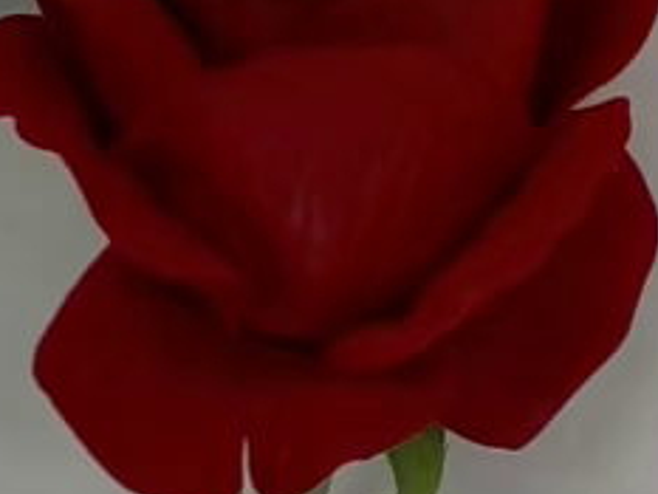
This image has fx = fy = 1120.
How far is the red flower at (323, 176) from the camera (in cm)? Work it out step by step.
Actual size ≈ 6.4 cm
Endpoints: (72, 171), (642, 183)
Size in the image = √((642 − 72)² + (183 − 171)²) = 570 px
Depth = focal length × actual size ÷ size in the image = 1120 × 6.4 ÷ 570 = 12.6 cm
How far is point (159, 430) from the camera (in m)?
0.12
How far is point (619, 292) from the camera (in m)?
0.13
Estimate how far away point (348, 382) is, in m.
0.13
